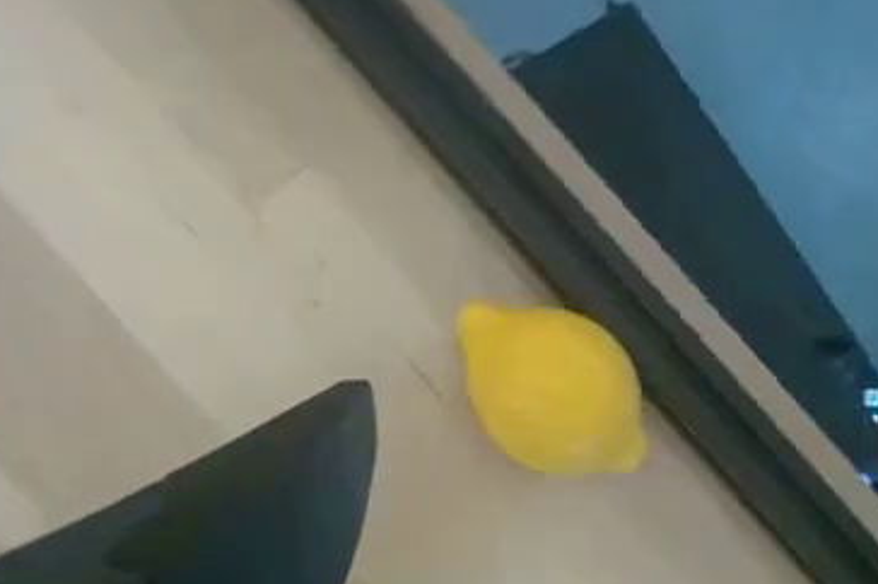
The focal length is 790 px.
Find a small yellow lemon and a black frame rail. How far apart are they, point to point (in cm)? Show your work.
Small yellow lemon: pixel (551, 387), depth ~ 19.5 cm
Black frame rail: pixel (570, 271), depth ~ 21.7 cm
Gap in the image plane ~ 3.0 cm
Depth gap = 21.7 - 19.5 = 2.2 cm
Distance = sqrt(gap in the image plane**2 + depth gap**2) = sqrt(3.0**2 + 2.2**2) = 3.7 cm
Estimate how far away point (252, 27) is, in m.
0.218
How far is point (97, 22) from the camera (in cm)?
20.9
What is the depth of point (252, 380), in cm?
20.8
